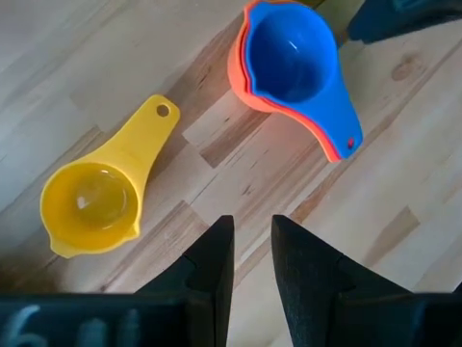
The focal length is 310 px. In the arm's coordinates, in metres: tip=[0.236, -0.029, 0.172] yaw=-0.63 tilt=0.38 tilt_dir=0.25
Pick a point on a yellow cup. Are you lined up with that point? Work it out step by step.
Yellow cup: at (100, 193)
Going straight down, the gripper lands at: (189, 186)
Offset right in the picture ~ -0.078 m
Offset up in the picture ~ -0.004 m
Picture right, in the arm's axes = (cos(yaw), sin(yaw)) = (cos(-0.63), sin(-0.63)) = (0.808, -0.589)
Picture up, in the arm's axes = (-sin(yaw), cos(yaw)) = (0.589, 0.808)
Move = offset right * picture right + offset up * picture up = -0.078 * (0.808, -0.589) + (-0.004) * (0.589, 0.808) = (-0.065, 0.043) m
Goal = tip + move = (0.236, -0.029) + (-0.065, 0.043) = (0.171, 0.014) m
Length of the move = sqrt((-0.065)**2 + 0.043**2) = 0.078 m
Lined up (within 0.02 m)? 0.078 >= 0.02, so no
